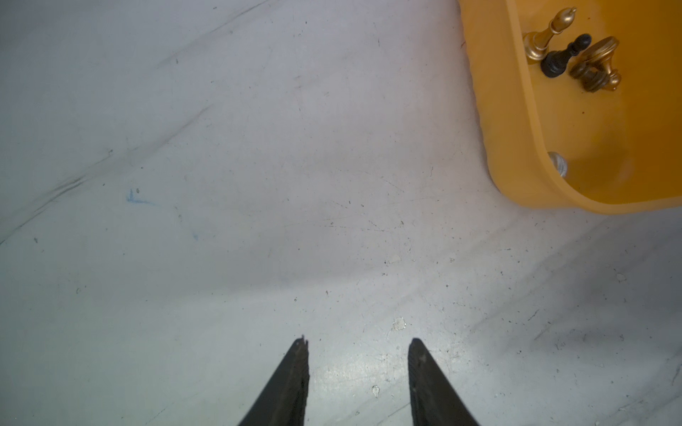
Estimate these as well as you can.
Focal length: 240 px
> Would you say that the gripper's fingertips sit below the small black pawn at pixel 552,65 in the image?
Yes.
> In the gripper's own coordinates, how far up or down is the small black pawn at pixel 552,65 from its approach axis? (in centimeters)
Move 10.1 cm up.
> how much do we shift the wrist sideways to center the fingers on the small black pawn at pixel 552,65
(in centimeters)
17.4 cm right, roughly.
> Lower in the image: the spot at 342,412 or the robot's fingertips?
The spot at 342,412 is lower in the image.
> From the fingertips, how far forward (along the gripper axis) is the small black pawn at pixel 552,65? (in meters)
Around 0.175 m forward.
